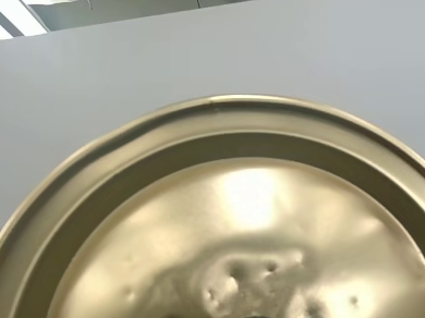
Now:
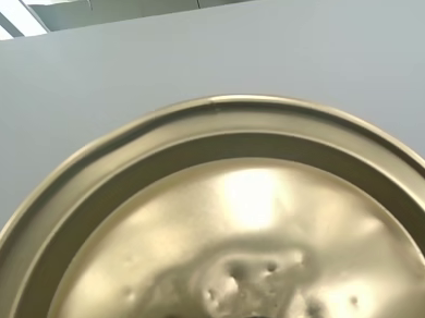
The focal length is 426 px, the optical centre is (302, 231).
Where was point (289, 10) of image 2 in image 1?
[289, 9]
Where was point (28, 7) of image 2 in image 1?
[28, 6]
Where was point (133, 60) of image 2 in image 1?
[132, 60]
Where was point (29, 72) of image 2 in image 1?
[28, 72]
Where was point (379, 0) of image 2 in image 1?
[380, 0]
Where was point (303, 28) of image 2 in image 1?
[303, 28]
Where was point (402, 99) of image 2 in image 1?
[403, 99]
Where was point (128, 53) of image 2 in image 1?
[126, 53]
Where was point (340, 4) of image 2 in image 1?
[340, 4]
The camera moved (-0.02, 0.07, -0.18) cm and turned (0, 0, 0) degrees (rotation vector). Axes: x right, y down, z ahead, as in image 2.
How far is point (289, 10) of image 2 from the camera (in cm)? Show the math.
Same point in image 1: (289, 9)
Lens distortion: small
Without the rotation = (289, 9) rotated by (0, 0, 0) degrees = (289, 9)
Shift in y = 9 - 10 = -1 px, too small to triangulate
Depth by eye ≈ 34.1 cm
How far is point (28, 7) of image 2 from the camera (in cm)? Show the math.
Same point in image 1: (28, 6)
Lens distortion: too large to triangulate
Depth by eye ≈ 224.8 cm
